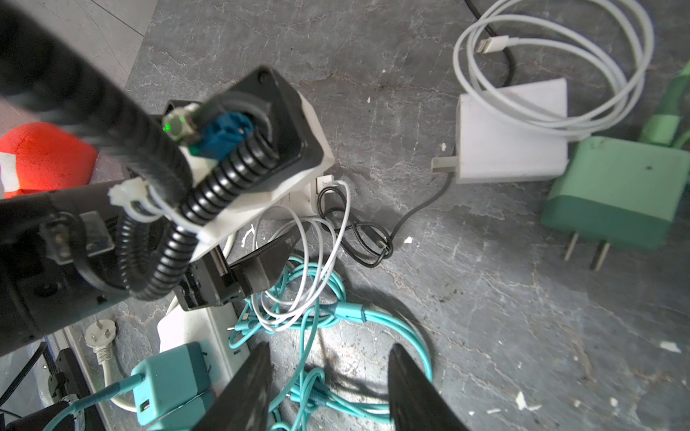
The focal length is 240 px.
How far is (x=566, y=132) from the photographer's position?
0.124 metres

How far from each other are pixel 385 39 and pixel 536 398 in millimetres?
260

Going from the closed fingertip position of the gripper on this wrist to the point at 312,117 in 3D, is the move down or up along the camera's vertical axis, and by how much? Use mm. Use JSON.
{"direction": "up", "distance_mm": 85}

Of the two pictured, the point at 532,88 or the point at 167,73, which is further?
the point at 167,73

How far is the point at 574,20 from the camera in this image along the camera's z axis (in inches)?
5.94

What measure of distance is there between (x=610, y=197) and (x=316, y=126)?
14.7cm

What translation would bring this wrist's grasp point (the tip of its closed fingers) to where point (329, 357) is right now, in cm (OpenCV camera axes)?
(-0.1, 6.1, 10.7)

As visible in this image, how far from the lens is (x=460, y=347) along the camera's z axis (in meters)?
0.163

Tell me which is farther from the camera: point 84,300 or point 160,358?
point 160,358

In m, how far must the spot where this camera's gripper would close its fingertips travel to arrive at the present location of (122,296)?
0.101

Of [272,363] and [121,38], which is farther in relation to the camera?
[121,38]

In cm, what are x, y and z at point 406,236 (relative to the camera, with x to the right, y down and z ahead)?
(5.7, 1.5, 18.3)

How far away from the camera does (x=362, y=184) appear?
0.201 meters

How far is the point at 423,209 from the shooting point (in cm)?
17.9

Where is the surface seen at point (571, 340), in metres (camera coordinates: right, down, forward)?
(0.139, 0.068, 0.140)

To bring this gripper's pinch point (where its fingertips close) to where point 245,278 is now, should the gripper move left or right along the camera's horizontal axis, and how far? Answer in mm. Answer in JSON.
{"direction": "left", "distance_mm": 55}

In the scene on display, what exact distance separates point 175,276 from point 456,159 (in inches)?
6.60

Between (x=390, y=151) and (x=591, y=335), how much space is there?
6.32 inches

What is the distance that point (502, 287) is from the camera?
0.155 meters

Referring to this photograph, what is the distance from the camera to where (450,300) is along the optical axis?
167 mm

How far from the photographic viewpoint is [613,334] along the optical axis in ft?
0.436

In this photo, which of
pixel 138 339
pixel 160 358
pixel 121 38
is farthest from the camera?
pixel 121 38

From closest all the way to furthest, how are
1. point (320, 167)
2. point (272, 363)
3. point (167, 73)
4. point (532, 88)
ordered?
point (320, 167) → point (532, 88) → point (272, 363) → point (167, 73)

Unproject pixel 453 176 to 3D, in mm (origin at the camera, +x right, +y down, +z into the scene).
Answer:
(88, -26, 173)

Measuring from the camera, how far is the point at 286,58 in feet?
0.808

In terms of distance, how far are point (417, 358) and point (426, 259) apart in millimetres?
67

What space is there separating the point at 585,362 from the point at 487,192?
10.4 cm
